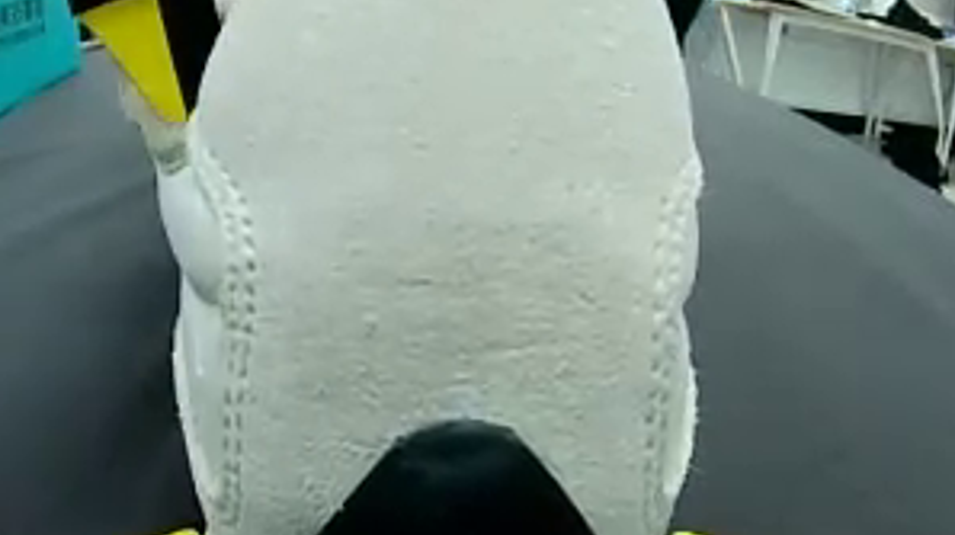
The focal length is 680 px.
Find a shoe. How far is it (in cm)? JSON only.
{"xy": [447, 148], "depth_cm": 7.1}
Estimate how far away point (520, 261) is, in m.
0.07
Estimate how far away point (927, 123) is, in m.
3.46
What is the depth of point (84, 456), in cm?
15.1
